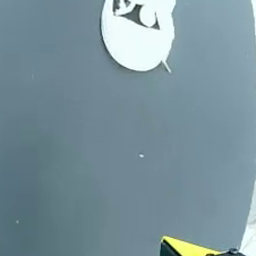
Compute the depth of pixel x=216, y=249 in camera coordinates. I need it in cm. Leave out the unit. 35.6
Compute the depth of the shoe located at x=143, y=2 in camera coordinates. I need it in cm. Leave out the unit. 28.5
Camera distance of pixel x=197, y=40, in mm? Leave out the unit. 386
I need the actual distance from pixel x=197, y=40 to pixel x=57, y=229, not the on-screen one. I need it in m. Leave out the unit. 0.373
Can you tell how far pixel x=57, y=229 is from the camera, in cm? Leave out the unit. 29.0
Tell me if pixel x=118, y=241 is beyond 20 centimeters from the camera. Yes
